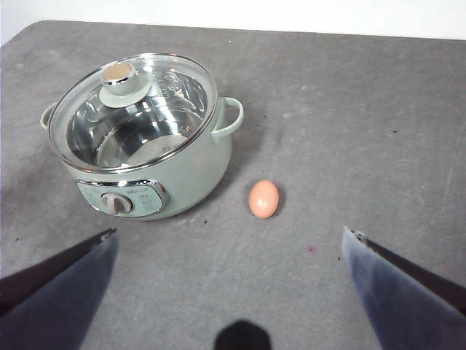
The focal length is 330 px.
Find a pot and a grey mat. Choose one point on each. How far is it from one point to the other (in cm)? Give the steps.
Pot: at (145, 168), depth ≈ 39.5 cm
Grey mat: at (365, 109), depth ≈ 58.2 cm
Offset in the image plane ≈ 35.2 cm
Depth offset = 58.2 − 39.5 = 18.7 cm
Distance = √(offset in the image plane² + depth offset²) = √(35.2² + 18.7²) = 39.9 cm
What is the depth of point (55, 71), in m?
0.780
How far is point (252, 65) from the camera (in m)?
0.701
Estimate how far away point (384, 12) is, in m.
0.674
